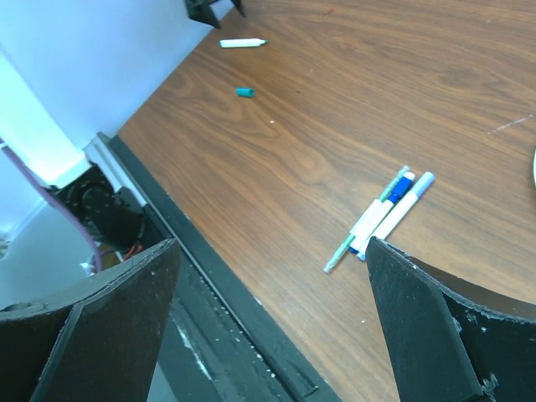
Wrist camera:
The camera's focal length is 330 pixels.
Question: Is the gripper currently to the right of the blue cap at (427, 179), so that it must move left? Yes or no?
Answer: No.

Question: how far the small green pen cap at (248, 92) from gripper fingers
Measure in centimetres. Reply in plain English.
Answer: Roughly 44.4 cm.

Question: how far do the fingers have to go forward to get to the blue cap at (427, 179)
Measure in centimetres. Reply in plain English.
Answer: I'd say 17.1 cm.

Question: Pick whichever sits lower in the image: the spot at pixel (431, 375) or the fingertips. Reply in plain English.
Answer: The spot at pixel (431, 375) is lower in the image.

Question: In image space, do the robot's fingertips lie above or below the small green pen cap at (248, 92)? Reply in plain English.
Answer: In the frame, the robot's fingertips are below the small green pen cap at (248, 92).

